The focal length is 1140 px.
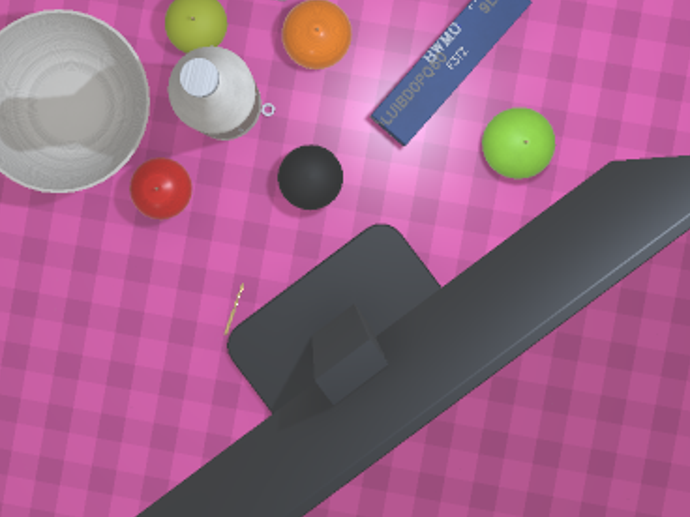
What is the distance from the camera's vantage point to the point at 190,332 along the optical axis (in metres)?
1.193

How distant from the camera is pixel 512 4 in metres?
1.147

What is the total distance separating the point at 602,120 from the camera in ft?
3.920

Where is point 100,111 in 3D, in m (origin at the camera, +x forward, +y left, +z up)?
(1.171, 0.255, 0.153)

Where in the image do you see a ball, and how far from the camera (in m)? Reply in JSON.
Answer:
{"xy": [310, 177], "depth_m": 1.121}

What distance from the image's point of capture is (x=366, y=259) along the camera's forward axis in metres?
1.185

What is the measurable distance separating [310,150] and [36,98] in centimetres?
29.6

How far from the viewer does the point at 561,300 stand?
0.736 m

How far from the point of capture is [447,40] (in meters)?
1.147

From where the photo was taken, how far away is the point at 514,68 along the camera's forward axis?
118.8cm

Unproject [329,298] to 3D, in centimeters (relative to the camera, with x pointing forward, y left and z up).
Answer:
(118.6, 1.7, -4.2)

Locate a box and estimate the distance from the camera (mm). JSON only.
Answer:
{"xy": [450, 59], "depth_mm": 1148}

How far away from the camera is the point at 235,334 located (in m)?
1.185

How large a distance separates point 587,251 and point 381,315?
407mm
